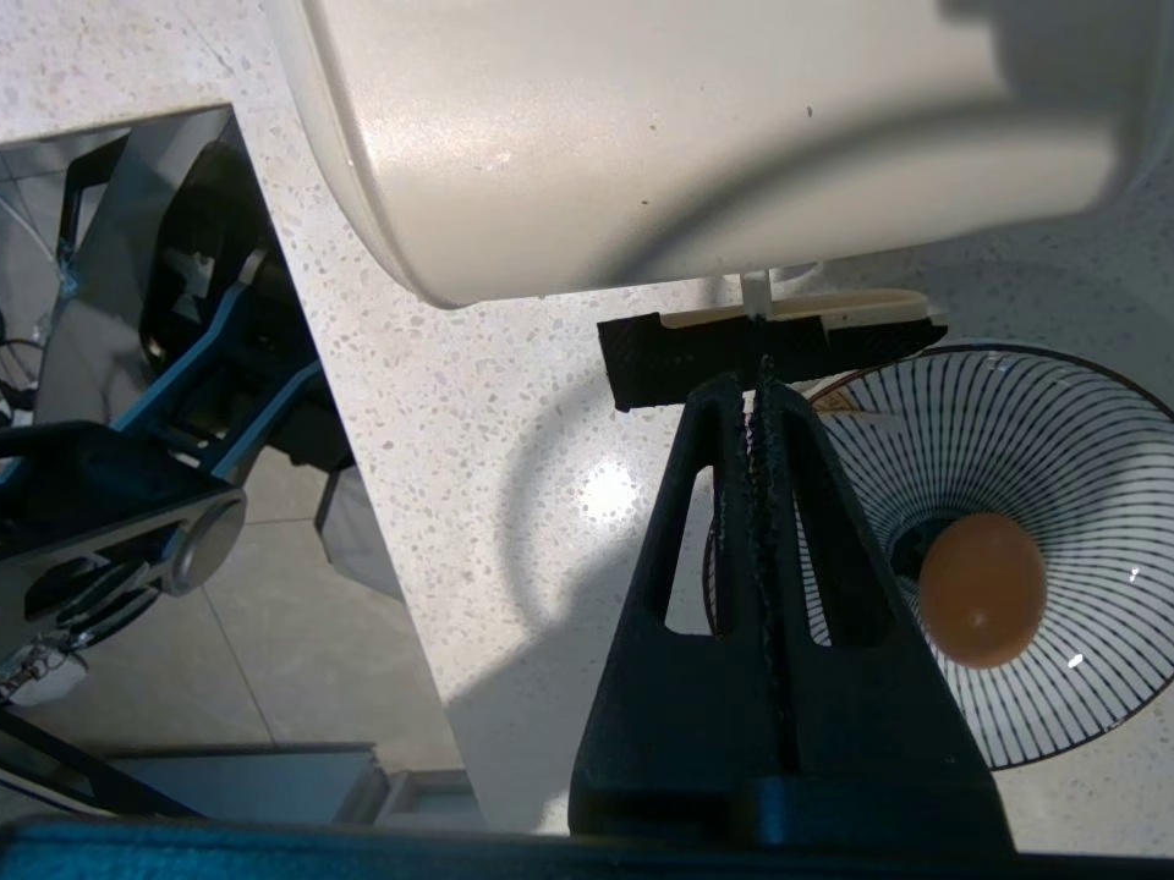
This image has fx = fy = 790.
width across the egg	1.5 in
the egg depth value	9.9 in
